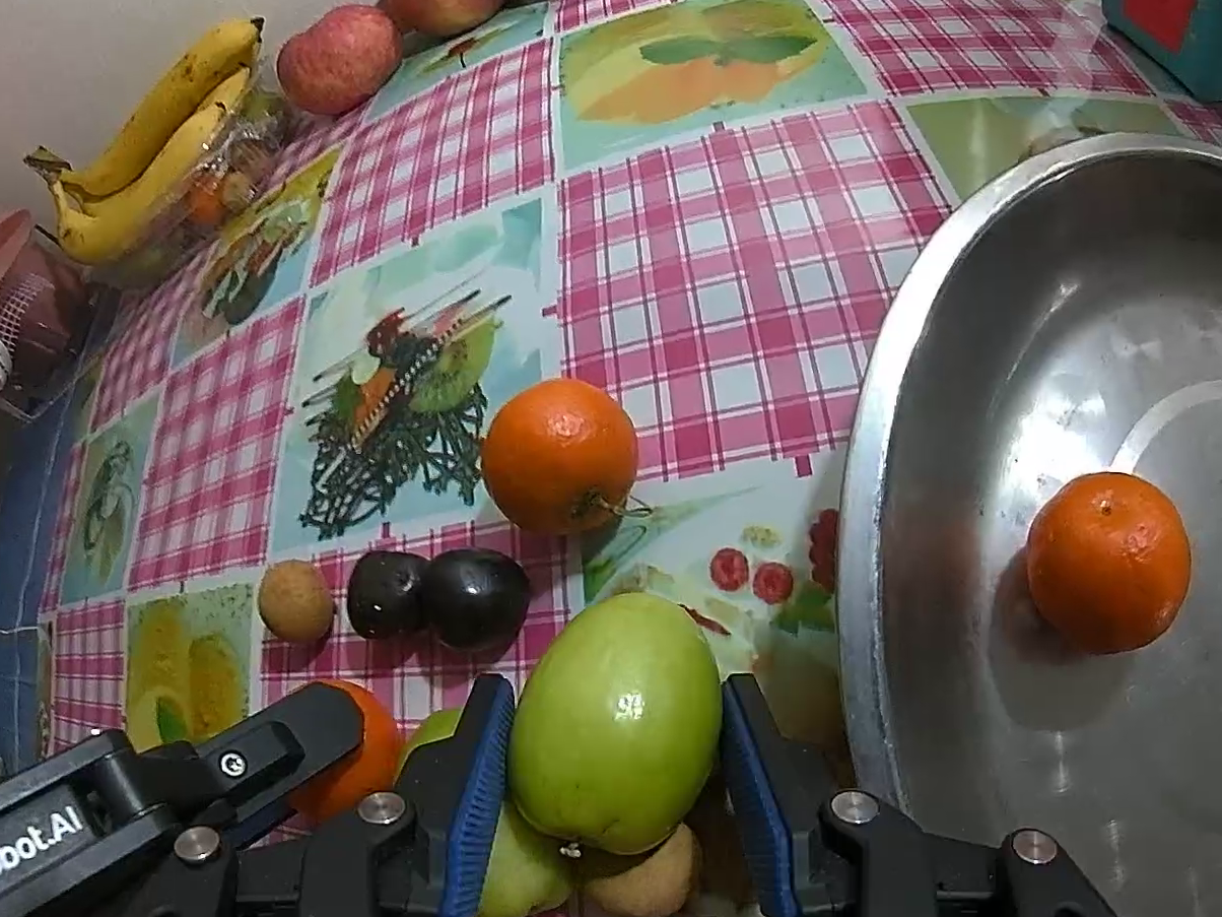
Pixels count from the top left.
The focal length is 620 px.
With the least rotation, the arm should get the steel plate at column 1105, row 262 off the edge of the image. Should the camera yaw left or right? Format: JSON
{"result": "left"}
If objects are stored in an array ordered by image column, with index 0 at the left, which gets index 0: the small tan fruit at column 293, row 596 or the green apple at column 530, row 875? Format: JSON
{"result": "the small tan fruit"}
If the small tan fruit at column 293, row 596 were moved to the other side of the green apple, which way would it travel in the picture, right or left? Format: JSON
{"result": "right"}
To get the small tan fruit at column 293, row 596 sharp after focusing on the green fruit at column 614, row 738, would the focus have to move closer in? Format: JSON
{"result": "no"}
If a depth image from this camera shows near things brighter, would the small tan fruit at column 293, row 596 appear brighter than the green apple? Format: JSON
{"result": "no"}
If a marble started at the steel plate at column 1105, row 262 and rolled straight toward the right edge of the photo, would it cross the photo's centre line? Format: JSON
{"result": "no"}
